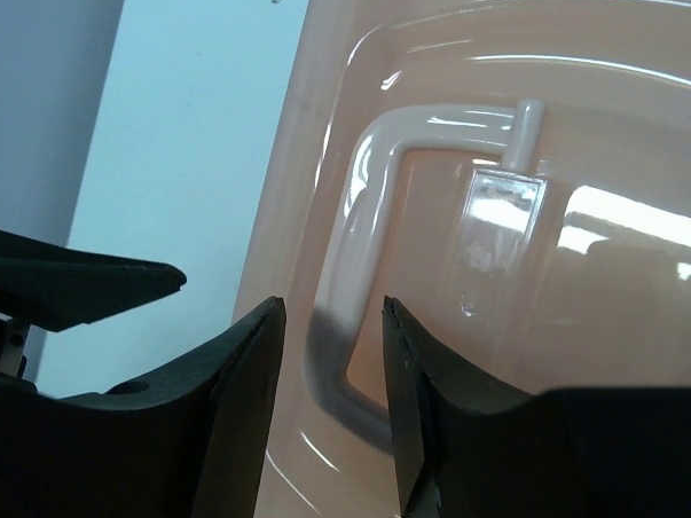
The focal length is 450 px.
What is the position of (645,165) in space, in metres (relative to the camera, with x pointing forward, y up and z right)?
(0.110, 0.023, 0.075)

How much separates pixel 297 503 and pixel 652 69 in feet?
0.594

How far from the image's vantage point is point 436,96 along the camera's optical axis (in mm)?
142

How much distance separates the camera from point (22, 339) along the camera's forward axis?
0.657 feet

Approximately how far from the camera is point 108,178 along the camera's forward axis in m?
0.590

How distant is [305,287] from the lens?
168 mm

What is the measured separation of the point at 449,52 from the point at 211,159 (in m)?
0.397

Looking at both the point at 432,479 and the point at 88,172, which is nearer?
the point at 432,479

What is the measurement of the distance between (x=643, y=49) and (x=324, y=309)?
4.47 inches

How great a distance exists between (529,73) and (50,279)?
7.15 inches

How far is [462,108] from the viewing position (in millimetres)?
133

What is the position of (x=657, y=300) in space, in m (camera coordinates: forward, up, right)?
(0.108, -0.010, 0.077)

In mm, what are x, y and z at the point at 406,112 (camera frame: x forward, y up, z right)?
(140, 46, 19)

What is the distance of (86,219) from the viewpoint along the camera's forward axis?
61.4 centimetres

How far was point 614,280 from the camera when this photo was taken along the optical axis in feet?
0.370

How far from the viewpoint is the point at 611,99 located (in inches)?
4.53

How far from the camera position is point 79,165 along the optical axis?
64.3 centimetres

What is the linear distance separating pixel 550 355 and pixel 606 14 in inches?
3.61

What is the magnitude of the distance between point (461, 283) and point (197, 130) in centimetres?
45.0

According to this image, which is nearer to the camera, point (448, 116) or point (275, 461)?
point (448, 116)

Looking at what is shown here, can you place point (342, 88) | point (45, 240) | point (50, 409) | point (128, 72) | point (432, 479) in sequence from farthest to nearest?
point (45, 240) → point (128, 72) → point (342, 88) → point (432, 479) → point (50, 409)

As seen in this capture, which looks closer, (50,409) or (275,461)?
(50,409)

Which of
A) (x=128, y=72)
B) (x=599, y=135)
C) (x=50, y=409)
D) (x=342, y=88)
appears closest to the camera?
(x=50, y=409)
